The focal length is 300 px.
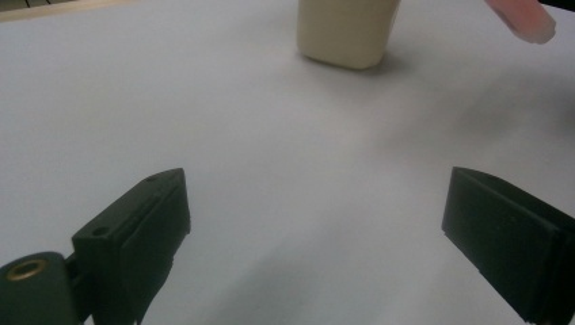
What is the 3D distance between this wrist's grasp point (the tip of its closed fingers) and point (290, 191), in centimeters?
6.2

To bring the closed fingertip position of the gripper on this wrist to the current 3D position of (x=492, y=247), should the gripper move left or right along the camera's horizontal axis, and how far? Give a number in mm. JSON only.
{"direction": "right", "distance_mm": 43}

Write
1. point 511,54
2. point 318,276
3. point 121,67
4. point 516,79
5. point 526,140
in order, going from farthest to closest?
point 511,54 > point 516,79 > point 121,67 > point 526,140 > point 318,276

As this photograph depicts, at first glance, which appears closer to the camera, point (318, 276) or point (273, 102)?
point (318, 276)

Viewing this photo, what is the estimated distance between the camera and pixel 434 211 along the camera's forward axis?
0.563ft

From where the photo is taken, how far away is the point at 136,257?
0.206 ft

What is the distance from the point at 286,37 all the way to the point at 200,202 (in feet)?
0.719

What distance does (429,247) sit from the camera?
0.511 ft

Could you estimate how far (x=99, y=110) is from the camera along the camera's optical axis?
0.696ft

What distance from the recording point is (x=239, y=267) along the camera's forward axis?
0.142m

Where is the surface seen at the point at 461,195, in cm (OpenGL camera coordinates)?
(5.1, -1.0, -8.6)

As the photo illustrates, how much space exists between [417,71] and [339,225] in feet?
0.649

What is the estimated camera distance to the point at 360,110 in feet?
0.764

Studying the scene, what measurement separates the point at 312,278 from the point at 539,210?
0.098 metres

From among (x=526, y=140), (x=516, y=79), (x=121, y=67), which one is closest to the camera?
(x=526, y=140)

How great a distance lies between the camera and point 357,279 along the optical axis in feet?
0.464

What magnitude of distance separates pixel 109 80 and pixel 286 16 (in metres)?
0.211

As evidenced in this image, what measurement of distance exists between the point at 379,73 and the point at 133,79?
215 millimetres

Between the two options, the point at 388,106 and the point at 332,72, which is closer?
the point at 388,106

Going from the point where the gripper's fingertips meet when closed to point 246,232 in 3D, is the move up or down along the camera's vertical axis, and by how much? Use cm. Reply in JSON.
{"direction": "down", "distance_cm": 2.9}

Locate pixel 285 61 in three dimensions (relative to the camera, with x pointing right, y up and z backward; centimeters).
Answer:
(-0.2, 9.5, -27.7)

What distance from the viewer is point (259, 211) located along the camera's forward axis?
16.4cm

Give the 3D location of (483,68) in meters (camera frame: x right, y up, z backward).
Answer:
(0.199, 0.096, -0.297)

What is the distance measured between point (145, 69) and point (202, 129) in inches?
3.75

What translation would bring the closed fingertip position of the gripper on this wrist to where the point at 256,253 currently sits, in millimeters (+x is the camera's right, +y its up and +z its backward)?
(-25, -38, -33)

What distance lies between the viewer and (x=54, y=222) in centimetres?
15.1
